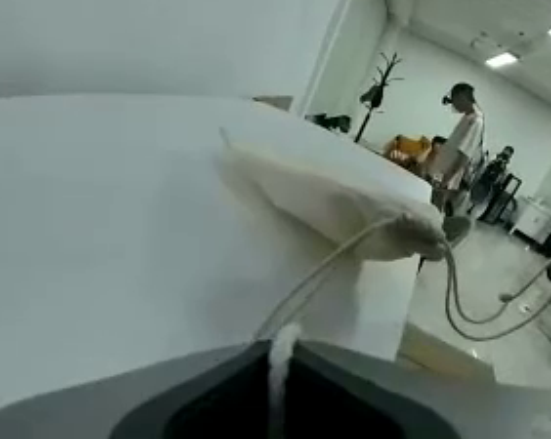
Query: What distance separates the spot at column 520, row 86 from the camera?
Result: Approximately 425.3 centimeters.
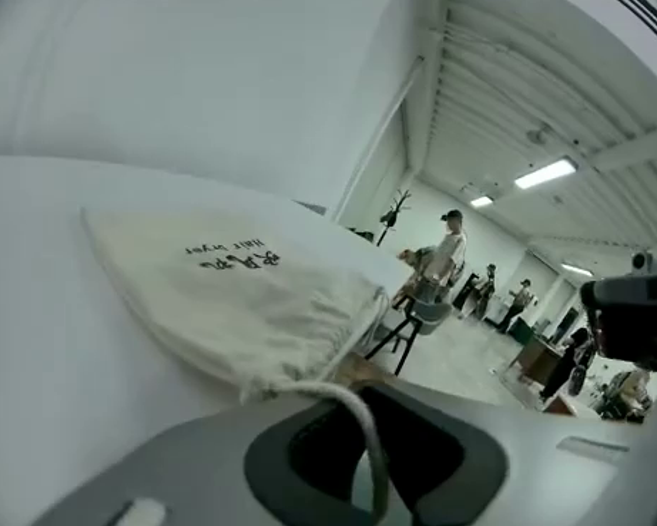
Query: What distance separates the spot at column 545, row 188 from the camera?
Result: Approximately 223.2 centimeters.
